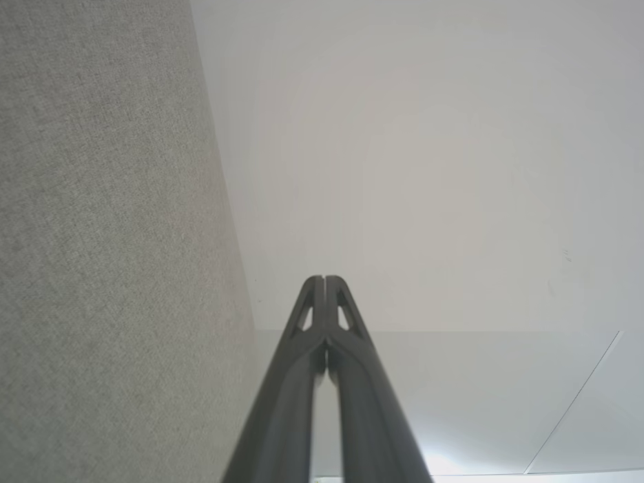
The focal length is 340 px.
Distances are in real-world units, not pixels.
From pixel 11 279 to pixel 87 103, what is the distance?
9.5 centimetres

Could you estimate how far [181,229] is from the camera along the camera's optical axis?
26.6cm

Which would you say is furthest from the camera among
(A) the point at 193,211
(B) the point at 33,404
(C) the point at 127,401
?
(A) the point at 193,211

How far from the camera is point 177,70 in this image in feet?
0.896

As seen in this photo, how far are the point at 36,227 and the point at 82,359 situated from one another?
0.229 ft

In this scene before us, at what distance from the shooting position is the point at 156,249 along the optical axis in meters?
0.231

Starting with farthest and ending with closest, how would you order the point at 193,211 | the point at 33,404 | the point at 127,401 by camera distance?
the point at 193,211
the point at 127,401
the point at 33,404

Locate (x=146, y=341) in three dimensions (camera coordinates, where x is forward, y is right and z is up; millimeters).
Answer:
(219, -112, -64)

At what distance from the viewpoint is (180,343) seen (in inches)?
10.53

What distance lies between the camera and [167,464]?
0.798 ft

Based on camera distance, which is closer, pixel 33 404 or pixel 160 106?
pixel 33 404

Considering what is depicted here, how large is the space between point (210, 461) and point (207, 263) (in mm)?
185

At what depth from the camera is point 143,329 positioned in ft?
0.709

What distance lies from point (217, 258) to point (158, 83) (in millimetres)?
171

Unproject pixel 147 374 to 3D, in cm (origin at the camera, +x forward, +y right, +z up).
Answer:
(22.0, -11.2, -8.5)

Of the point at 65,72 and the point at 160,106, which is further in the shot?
the point at 160,106

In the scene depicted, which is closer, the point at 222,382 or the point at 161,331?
the point at 161,331

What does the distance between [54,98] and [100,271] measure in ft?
0.287

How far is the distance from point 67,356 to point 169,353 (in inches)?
3.61

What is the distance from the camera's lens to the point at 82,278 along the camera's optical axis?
0.169 metres

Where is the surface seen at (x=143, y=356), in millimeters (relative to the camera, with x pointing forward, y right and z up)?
(216, -112, -73)

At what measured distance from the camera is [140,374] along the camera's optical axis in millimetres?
213

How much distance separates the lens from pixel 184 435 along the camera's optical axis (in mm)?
272
